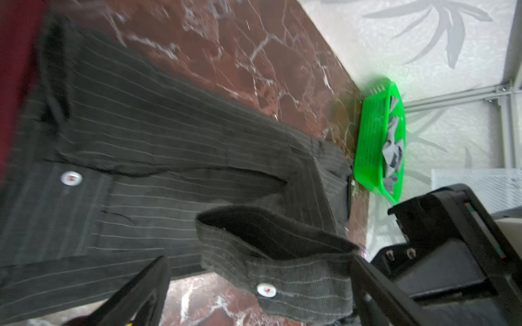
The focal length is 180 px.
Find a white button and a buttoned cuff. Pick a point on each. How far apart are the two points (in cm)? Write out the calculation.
White button: at (71, 178), depth ≈ 16.1 cm
Buttoned cuff: at (283, 260), depth ≈ 10.0 cm
Difference across the image ≈ 18.3 cm
Depth difference = 16.1 − 10.0 = 6.1 cm
Straight-line distance = √(difference across the image² + depth difference²) = √(18.3² + 6.1²) = 19.3 cm
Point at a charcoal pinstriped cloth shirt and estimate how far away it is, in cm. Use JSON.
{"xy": [209, 187], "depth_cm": 26.7}
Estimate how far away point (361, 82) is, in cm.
68.7
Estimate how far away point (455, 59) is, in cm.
54.9
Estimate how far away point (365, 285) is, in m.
0.080
